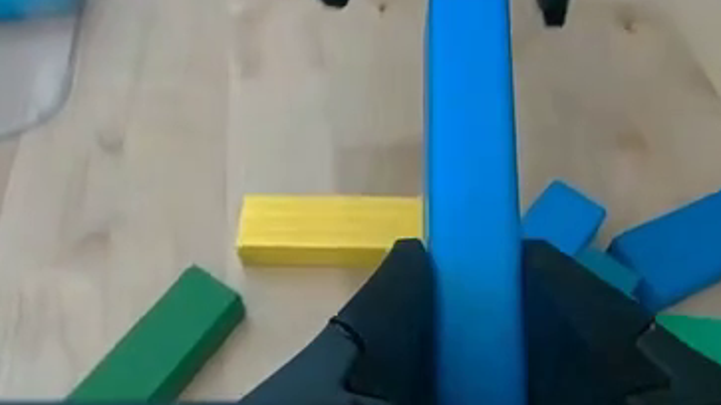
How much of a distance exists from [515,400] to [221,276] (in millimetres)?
181

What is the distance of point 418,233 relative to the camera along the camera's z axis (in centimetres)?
24.6

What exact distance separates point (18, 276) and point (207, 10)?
6.55 inches

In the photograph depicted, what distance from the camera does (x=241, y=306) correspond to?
23.9 cm

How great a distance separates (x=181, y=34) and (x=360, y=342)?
0.30 metres

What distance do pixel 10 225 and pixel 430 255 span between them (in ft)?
0.77

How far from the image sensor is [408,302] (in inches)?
3.22

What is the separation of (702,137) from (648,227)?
7.2cm

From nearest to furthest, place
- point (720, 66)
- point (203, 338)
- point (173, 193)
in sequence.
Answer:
point (203, 338) < point (173, 193) < point (720, 66)

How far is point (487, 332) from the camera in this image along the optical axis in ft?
0.31

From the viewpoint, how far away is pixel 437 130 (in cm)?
10.4

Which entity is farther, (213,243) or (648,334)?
(213,243)

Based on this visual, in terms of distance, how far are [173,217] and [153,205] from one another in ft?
0.04

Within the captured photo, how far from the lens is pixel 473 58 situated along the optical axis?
0.11 metres

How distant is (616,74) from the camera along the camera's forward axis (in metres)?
0.31

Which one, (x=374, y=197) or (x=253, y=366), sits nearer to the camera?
(x=253, y=366)

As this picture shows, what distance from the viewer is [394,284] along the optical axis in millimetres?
88

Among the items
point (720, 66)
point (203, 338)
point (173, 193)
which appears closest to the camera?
point (203, 338)

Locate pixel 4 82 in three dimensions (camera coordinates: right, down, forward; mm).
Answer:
(-173, -59, 323)

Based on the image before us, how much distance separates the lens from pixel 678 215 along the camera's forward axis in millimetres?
243

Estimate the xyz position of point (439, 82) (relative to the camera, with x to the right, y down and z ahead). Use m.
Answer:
(0.013, -0.020, 0.107)

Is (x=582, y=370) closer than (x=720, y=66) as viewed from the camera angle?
Yes

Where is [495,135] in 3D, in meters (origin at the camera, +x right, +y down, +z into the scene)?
(0.022, -0.011, 0.103)
